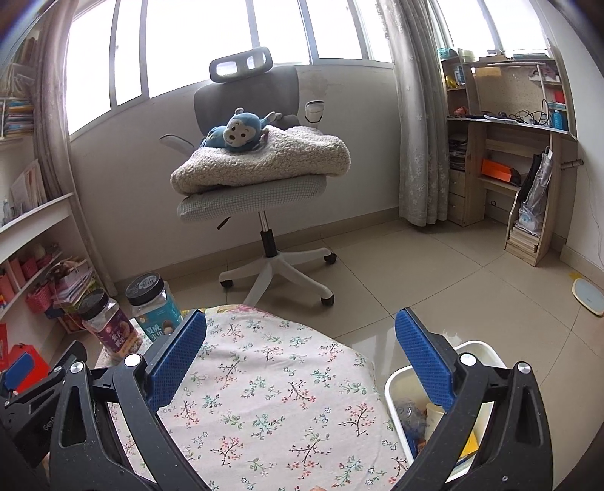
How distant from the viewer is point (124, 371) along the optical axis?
55 mm

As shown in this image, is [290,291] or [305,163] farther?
[290,291]

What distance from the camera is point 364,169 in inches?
54.72

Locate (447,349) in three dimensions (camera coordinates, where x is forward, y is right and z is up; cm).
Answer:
(7.2, 5.7, -4.1)

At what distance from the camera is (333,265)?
1167mm

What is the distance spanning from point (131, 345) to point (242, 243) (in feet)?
3.225

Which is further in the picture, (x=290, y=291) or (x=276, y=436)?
(x=290, y=291)

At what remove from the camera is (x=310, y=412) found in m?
0.291

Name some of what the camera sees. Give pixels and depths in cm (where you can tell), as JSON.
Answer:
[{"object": "floral cloth", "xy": [272, 393], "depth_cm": 33.3}, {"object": "teal-labelled jar", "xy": [155, 306], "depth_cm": 39.3}, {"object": "white bin", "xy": [395, 397]}, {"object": "purple-labelled jar", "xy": [111, 329], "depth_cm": 36.7}, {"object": "paper cup", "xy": [434, 414], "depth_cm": 31.9}]

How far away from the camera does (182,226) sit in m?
1.218

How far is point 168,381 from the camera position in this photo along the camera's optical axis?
0.219 ft

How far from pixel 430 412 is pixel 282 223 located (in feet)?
4.006

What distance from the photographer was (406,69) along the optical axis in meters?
0.920

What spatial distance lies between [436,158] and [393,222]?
1.753ft

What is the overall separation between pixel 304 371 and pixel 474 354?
328 millimetres

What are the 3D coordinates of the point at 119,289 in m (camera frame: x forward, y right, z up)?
(1.166, -1.198, -0.277)

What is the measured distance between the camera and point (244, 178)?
2.029 feet

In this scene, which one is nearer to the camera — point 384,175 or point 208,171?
point 208,171
